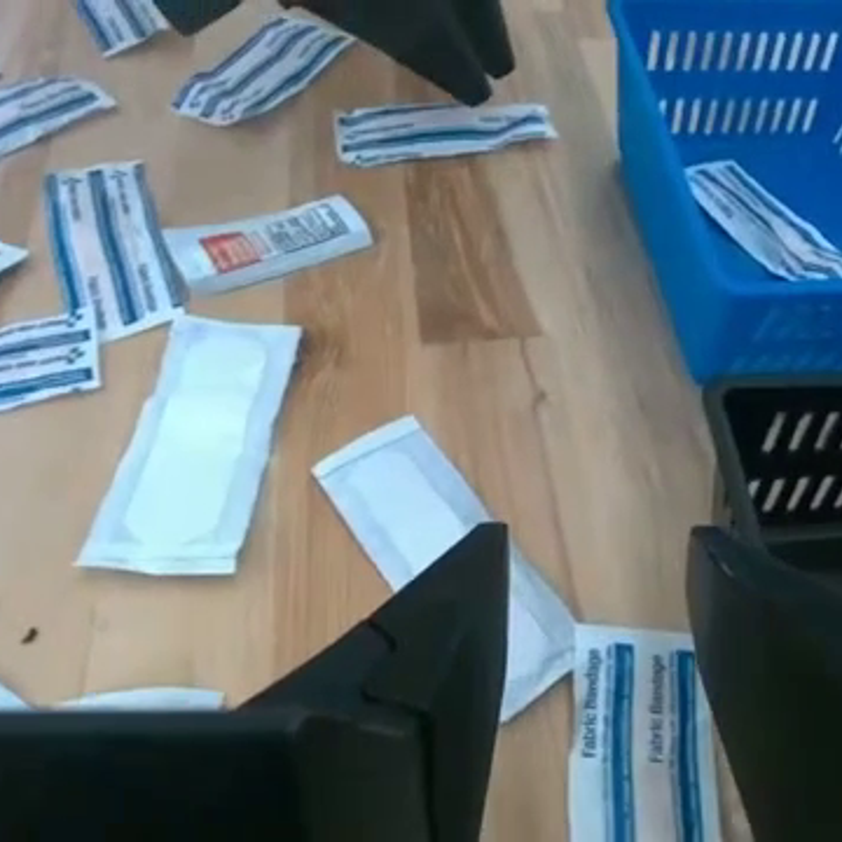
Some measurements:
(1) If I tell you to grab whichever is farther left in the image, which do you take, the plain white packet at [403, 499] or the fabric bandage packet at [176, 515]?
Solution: the fabric bandage packet
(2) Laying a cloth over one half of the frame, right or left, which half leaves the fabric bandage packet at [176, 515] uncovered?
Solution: right
